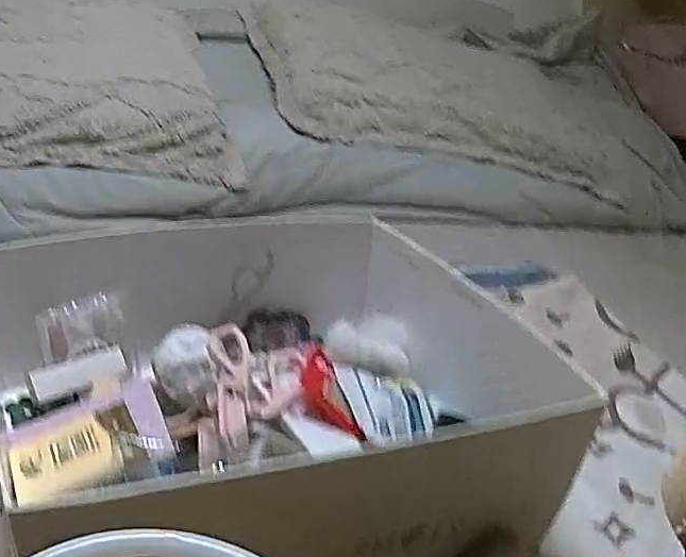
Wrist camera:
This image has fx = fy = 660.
* **closer: the spot at pixel column 107, row 341 or the spot at pixel column 317, row 527:** the spot at pixel column 317, row 527
* **closer: the spot at pixel column 442, row 403 or the spot at pixel column 484, row 100:** the spot at pixel column 442, row 403
* **distance camera to the spot at pixel column 257, row 113:** 98 cm
* **camera depth of the spot at pixel column 450, row 100:** 107 cm
* **the spot at pixel column 298, row 57 distance from lens:** 104 cm
